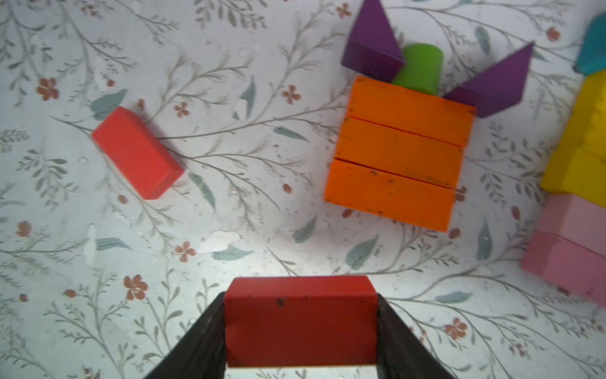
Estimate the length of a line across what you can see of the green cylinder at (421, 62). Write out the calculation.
Actual size: about 3.3 cm
Edges: (414, 90), (427, 43)
Size in pixels = sqrt((427 - 414)^2 + (90 - 43)^2) = 49 px
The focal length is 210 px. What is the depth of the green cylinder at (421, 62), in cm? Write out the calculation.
Distance = focal length * actual size / size in pixels = 210 * 3.3 / 49 = 14.1 cm
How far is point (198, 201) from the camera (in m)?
0.166
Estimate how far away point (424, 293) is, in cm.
16.2
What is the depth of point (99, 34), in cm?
17.1
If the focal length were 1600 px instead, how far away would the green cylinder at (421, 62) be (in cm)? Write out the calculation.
Distance = focal length * actual size / size in pixels = 1600 * 3.3 / 49 = 107.8 cm
